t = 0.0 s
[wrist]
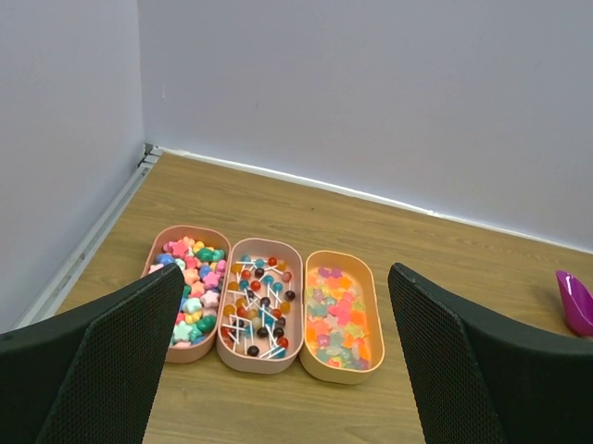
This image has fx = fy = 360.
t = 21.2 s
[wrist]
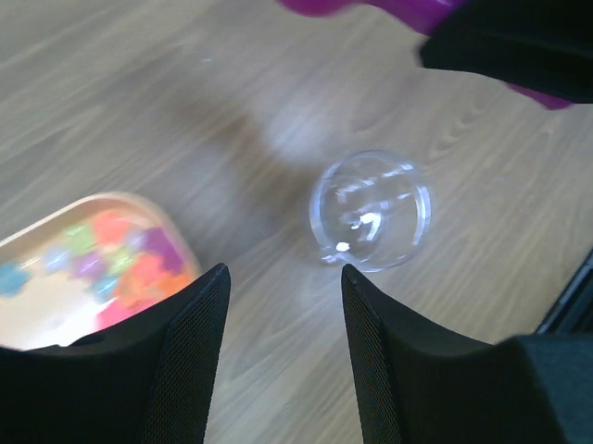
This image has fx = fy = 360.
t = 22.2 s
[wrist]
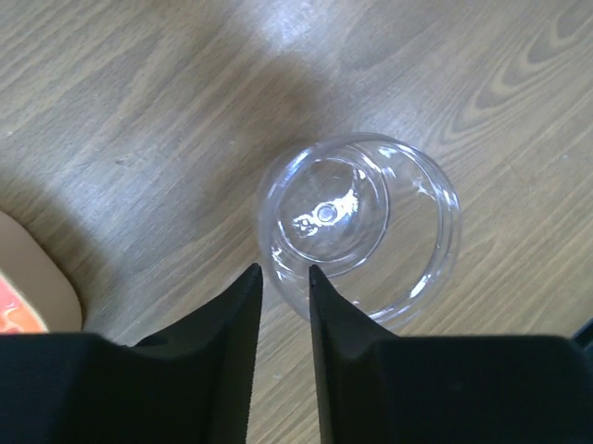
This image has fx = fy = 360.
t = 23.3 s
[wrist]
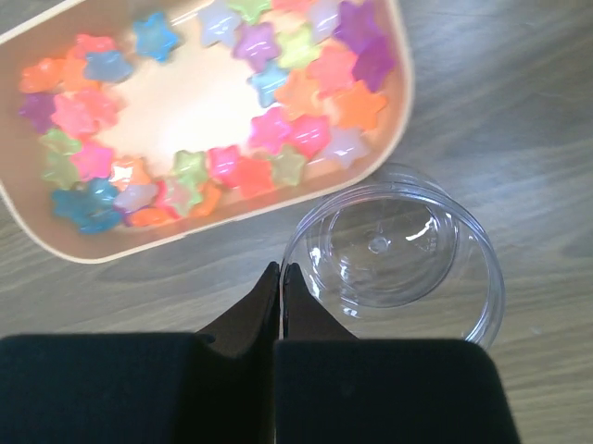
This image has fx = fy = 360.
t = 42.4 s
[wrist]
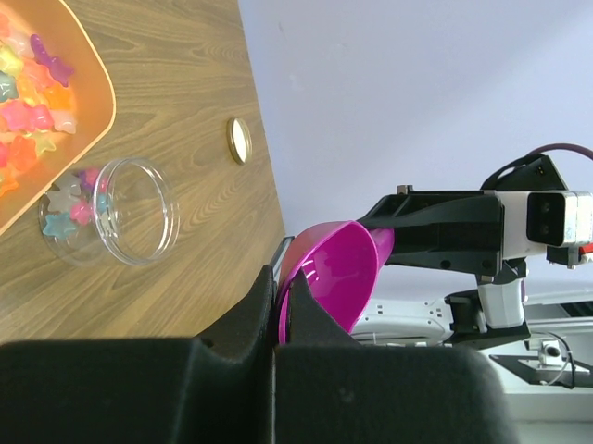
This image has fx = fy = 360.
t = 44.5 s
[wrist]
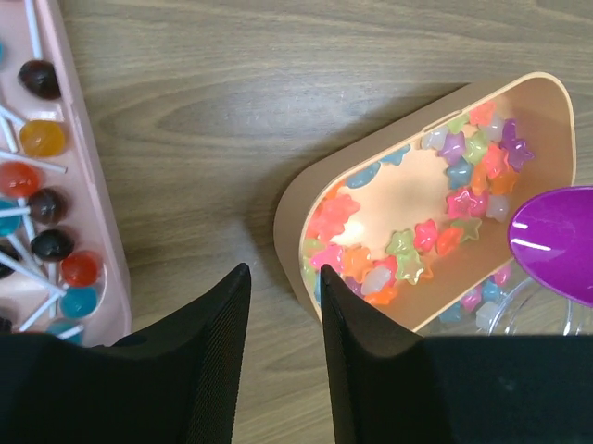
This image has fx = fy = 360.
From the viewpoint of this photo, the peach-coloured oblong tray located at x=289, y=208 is 169 millimetres away.
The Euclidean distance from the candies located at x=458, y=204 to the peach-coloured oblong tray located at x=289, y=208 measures 129 millimetres.
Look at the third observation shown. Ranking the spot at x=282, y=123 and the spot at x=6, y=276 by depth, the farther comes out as the spot at x=282, y=123.
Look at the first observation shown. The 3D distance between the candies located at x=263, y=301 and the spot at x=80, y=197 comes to 312 millimetres.
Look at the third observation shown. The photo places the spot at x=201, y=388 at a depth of 62 millimetres.
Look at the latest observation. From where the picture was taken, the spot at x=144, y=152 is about 162 millimetres away.
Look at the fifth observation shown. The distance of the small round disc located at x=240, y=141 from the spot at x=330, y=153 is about 270 millimetres.
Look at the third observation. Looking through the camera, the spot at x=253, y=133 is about 185 millimetres away.
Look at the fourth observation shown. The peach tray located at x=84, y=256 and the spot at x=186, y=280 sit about 58 millimetres from each other.
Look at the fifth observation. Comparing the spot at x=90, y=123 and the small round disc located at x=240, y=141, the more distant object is the small round disc located at x=240, y=141.
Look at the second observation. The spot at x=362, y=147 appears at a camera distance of 315 millimetres.
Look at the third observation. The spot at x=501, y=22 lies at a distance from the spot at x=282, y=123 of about 139 millimetres.
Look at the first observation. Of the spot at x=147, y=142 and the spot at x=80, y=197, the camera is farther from the spot at x=147, y=142.
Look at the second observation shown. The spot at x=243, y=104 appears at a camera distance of 291 millimetres.
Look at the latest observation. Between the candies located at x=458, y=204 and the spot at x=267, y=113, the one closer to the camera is the spot at x=267, y=113.
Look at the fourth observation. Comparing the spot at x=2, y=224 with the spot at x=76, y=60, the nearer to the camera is the spot at x=76, y=60.
